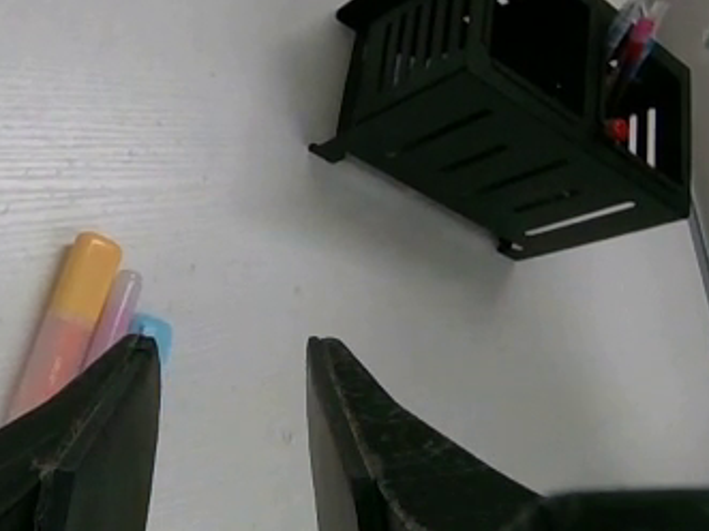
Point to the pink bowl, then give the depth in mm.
can't see any pink bowl
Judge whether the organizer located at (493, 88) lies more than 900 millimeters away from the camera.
no
